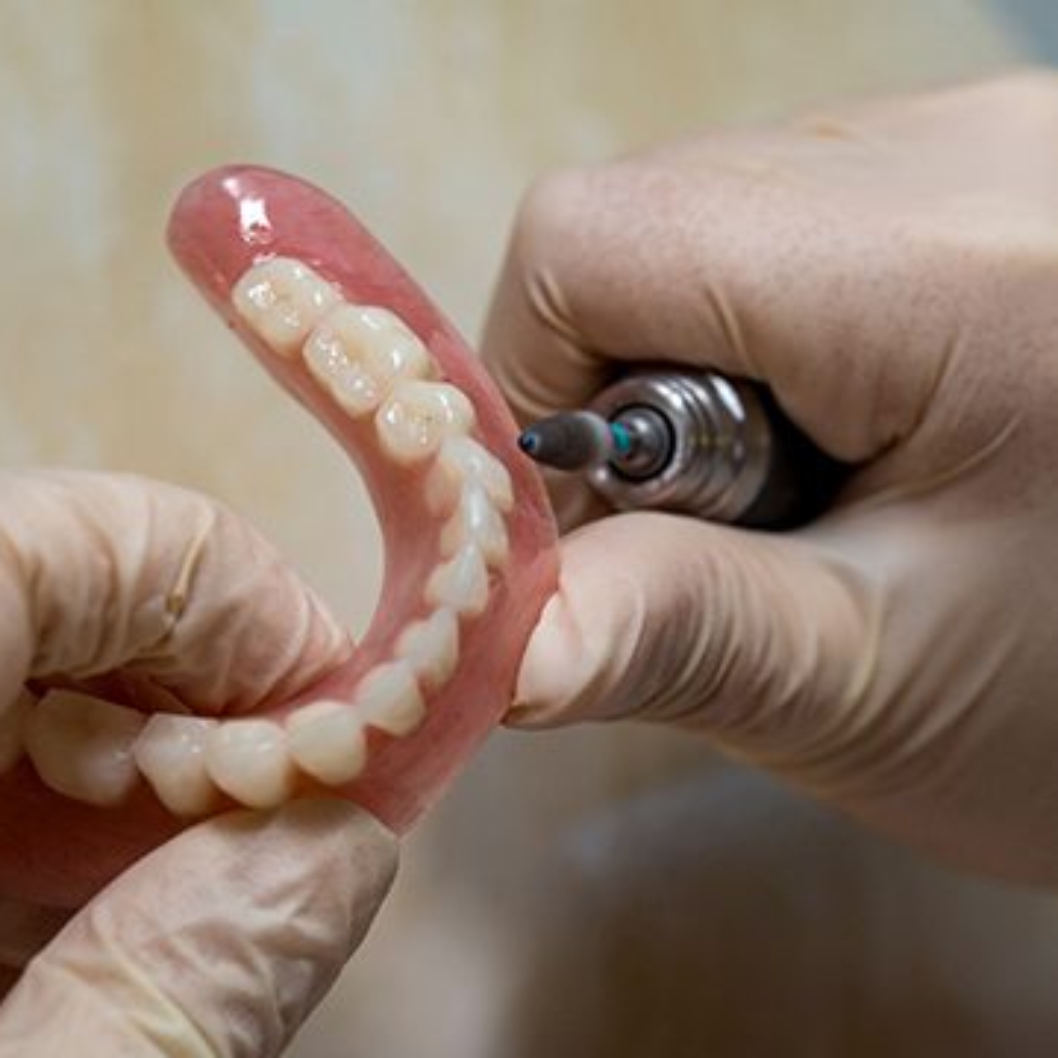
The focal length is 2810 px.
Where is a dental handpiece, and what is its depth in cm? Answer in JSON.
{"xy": [692, 451], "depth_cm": 28.4}
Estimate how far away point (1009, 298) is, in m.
0.281
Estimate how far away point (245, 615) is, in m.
0.245
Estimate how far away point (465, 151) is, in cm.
36.0
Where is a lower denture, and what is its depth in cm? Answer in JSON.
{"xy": [427, 562], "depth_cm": 25.0}
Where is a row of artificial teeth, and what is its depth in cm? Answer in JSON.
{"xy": [398, 683], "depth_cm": 23.6}
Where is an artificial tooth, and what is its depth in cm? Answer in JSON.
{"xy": [362, 357], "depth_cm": 25.0}
